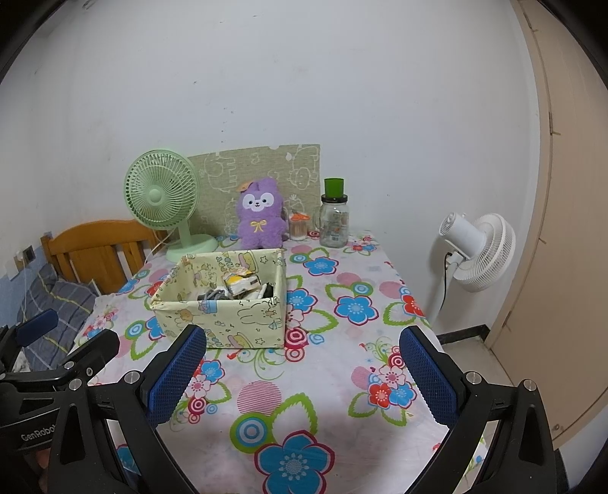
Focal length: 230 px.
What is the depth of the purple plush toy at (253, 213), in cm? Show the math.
Physical size ≈ 13.0 cm
Edges: (237, 214), (281, 212)
Apparent size = √((281 - 237)² + (214 - 212)²) = 44 px
Depth = focal length · physical size / apparent size = 230 · 13.0 / 44 = 68.0 cm
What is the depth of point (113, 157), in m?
0.610
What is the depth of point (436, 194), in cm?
73.2
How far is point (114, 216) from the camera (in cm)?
71.4
